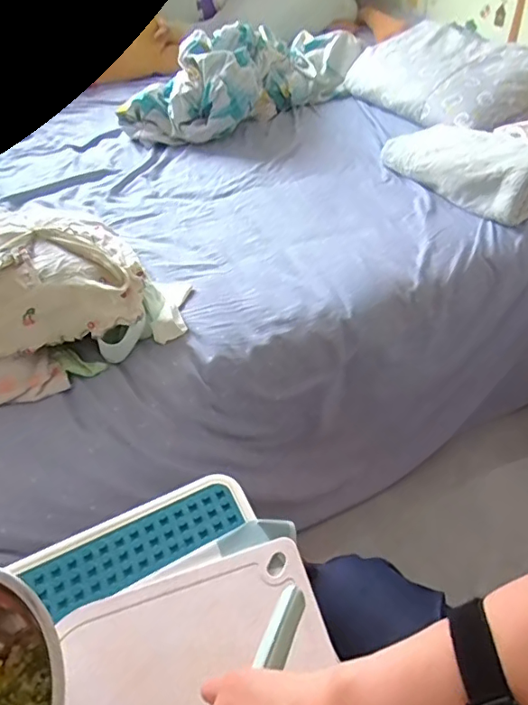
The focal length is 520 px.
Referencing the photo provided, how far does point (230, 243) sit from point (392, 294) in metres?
0.338

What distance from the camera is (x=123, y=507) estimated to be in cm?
77.4

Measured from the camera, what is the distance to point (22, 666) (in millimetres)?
440

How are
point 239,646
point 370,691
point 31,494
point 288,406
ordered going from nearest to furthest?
point 370,691, point 239,646, point 31,494, point 288,406

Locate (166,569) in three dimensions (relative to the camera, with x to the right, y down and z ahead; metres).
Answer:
(-0.093, 0.208, 0.503)

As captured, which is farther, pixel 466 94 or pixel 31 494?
pixel 466 94

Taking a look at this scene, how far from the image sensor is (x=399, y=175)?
1.170 m

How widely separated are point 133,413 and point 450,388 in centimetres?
63.3

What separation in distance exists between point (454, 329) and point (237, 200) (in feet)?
1.764

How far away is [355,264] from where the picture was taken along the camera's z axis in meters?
0.952

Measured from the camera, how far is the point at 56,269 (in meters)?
0.780

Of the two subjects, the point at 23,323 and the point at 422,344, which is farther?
the point at 422,344

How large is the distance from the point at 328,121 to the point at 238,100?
0.340 meters

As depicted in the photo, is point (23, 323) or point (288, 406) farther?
point (288, 406)

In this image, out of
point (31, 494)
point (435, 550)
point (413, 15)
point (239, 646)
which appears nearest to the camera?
point (239, 646)

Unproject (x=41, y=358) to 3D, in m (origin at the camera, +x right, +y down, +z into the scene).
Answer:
(-0.344, 0.009, 0.813)

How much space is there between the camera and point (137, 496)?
0.782 meters

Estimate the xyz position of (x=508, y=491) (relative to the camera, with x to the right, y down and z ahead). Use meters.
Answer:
(0.576, 0.327, 1.211)

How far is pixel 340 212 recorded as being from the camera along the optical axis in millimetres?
1082

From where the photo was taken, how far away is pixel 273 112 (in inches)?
58.65

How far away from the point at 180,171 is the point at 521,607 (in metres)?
1.220

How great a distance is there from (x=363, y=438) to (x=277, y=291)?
0.328 meters

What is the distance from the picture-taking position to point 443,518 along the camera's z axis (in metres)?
1.159
